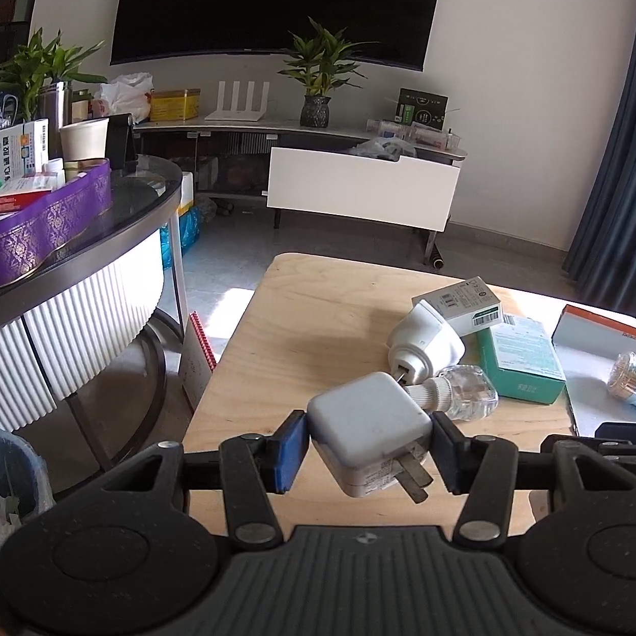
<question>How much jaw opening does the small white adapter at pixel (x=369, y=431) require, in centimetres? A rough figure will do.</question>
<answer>~4 centimetres.</answer>
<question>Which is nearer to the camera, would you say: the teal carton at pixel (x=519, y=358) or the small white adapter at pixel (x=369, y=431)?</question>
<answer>The small white adapter.</answer>
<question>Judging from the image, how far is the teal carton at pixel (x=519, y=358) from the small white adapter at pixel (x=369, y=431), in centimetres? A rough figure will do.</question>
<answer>~22 centimetres.</answer>
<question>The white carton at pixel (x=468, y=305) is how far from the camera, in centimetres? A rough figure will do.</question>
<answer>~33 centimetres.</answer>
